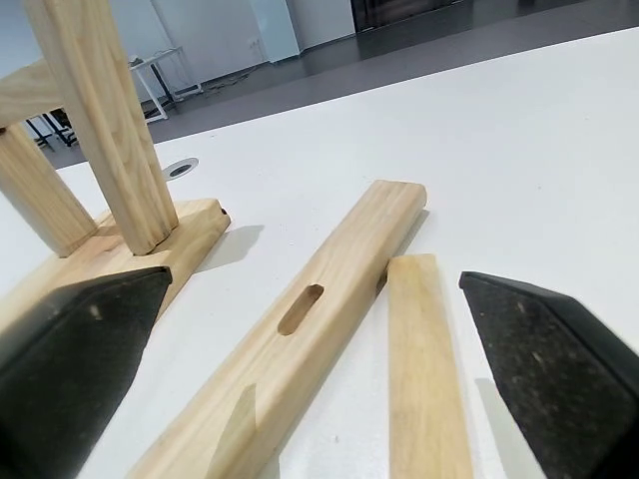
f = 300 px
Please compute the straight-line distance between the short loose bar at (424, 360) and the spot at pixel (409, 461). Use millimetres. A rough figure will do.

Approx. 36mm

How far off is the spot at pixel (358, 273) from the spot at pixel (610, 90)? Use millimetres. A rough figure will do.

Approx. 277mm

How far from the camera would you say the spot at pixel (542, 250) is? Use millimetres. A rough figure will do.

Approx. 152mm

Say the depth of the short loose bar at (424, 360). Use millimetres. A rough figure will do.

Approx. 123mm

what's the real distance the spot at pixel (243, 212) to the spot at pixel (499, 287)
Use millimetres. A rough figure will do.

Approx. 232mm

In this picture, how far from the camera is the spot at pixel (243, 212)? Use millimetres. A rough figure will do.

Approx. 274mm

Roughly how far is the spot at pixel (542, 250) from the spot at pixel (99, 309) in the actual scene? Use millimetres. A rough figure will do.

Approx. 182mm

